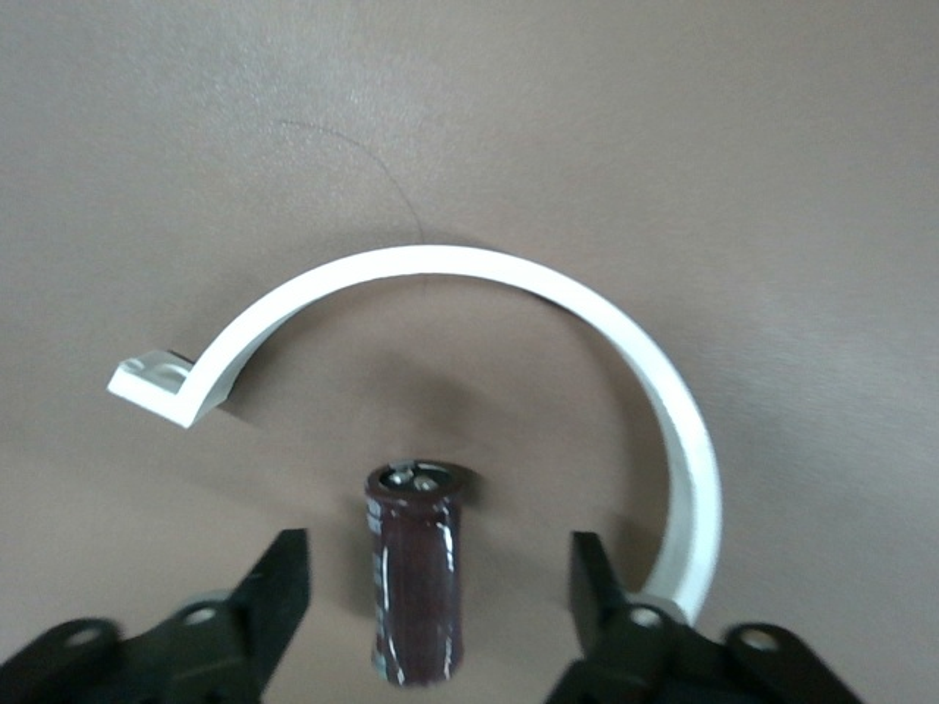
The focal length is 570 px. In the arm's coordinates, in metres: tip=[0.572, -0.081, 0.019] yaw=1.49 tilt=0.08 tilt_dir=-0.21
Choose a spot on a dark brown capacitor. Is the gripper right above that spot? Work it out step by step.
Dark brown capacitor: pixel (415, 499)
Where the gripper would land: (439, 568)
Gap right in the picture ≈ -0.006 m
Gap up in the picture ≈ 0.023 m
Picture right, in the arm's axes = (cos(yaw), sin(yaw)) = (cos(1.49), sin(1.49)) = (0.081, 0.997)
Picture up, in the arm's axes = (-sin(yaw), cos(yaw)) = (-0.997, 0.081)
Move = gap right * picture right + gap up * picture up = -0.006 * (0.081, 0.997) + 0.023 * (-0.997, 0.081) = (-0.023, -0.004) m
Target = tip + move = (0.572, -0.081) + (-0.023, -0.004) = (0.549, -0.085) m
Distance to move = sqrt((-0.023)^2 + (-0.004)^2) = 0.023 m
Lined up (within 0.02 m)? 0.023 >= 0.02, so no
